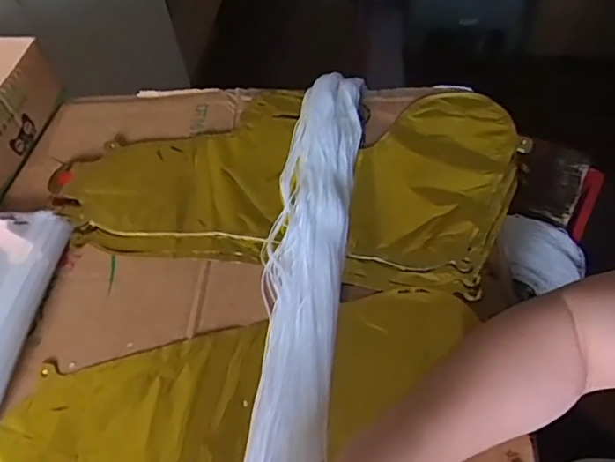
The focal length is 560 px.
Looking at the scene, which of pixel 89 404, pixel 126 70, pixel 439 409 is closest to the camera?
pixel 439 409

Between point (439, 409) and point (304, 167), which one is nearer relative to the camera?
point (439, 409)

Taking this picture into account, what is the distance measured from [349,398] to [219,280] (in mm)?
142

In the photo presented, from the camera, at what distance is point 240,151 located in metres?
0.547

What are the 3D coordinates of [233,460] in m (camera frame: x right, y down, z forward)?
(-0.050, 0.155, 0.377)

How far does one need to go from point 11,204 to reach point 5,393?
20.7 cm

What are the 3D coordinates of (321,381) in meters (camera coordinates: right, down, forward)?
(0.009, 0.104, 0.386)

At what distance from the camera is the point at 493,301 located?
450 mm

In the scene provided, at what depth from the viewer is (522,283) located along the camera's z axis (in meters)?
0.723

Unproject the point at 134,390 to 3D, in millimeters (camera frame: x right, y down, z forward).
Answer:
(-127, 117, 409)

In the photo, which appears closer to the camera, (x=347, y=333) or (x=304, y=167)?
(x=347, y=333)

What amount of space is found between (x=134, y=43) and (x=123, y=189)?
3.182 ft

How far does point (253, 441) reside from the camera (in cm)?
37.2

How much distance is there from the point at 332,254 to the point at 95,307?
0.200 m

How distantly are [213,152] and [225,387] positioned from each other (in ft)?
0.768

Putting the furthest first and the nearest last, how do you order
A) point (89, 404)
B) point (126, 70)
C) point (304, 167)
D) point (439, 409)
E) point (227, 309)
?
point (126, 70)
point (304, 167)
point (227, 309)
point (89, 404)
point (439, 409)

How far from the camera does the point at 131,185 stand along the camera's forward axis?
53.1cm

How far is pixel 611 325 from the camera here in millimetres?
360

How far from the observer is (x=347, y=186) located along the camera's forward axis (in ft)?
1.665

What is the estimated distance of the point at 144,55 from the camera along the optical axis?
1394 mm

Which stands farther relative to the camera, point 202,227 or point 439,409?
point 202,227

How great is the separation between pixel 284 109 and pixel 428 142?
0.154 m

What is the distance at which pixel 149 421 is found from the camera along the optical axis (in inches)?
15.52
